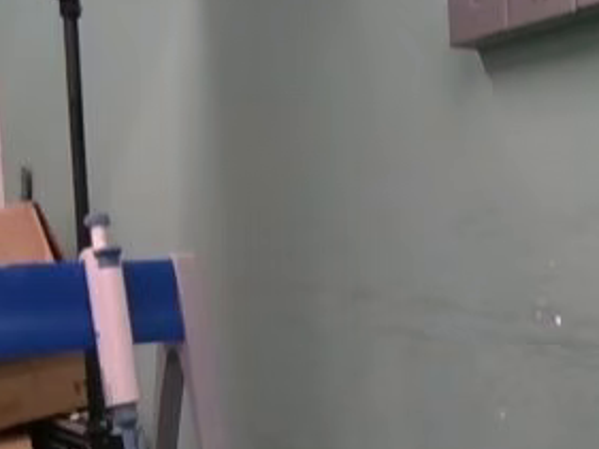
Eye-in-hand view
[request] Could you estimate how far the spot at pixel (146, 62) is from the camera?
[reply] 167.5 centimetres.
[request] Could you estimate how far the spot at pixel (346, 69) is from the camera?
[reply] 112.2 centimetres.
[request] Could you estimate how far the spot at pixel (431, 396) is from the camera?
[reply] 99.6 centimetres.
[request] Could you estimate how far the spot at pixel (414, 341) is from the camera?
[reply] 102.2 centimetres.
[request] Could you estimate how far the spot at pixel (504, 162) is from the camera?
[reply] 88.3 centimetres.
